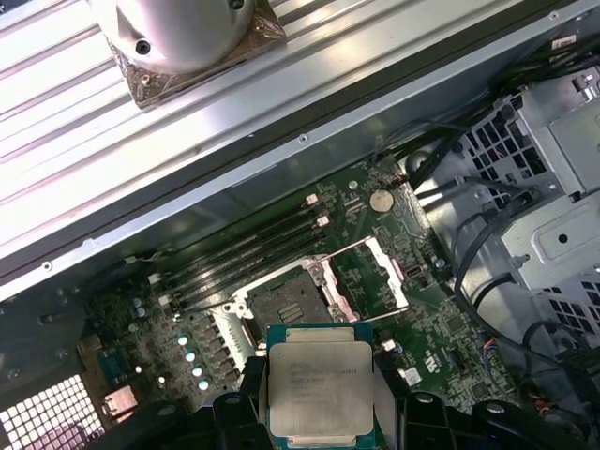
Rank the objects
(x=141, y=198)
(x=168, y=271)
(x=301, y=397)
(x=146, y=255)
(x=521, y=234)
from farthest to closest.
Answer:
(x=168, y=271), (x=146, y=255), (x=521, y=234), (x=141, y=198), (x=301, y=397)

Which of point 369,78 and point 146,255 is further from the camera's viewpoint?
point 146,255

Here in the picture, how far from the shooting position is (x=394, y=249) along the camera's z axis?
0.32 m

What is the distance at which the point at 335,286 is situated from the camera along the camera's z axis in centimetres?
31.2

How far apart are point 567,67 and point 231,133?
26.5 centimetres

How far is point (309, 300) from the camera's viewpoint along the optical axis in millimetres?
317

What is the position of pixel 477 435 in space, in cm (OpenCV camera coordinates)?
(4.9, 5.7, 10.1)

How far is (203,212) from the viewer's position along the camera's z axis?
25.7 centimetres

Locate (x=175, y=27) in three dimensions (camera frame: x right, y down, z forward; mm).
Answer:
(-100, -166, 303)

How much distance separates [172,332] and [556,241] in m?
0.30

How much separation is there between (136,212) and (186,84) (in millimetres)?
222

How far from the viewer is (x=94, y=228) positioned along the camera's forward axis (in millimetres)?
178

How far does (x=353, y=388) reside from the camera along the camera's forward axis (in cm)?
15.2

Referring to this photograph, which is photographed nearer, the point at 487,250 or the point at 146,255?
the point at 146,255

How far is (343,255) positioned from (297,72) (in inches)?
7.18

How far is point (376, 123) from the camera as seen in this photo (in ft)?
0.70

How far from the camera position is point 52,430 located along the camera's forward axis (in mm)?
238

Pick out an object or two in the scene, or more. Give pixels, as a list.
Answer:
- cpu cover (393,272)
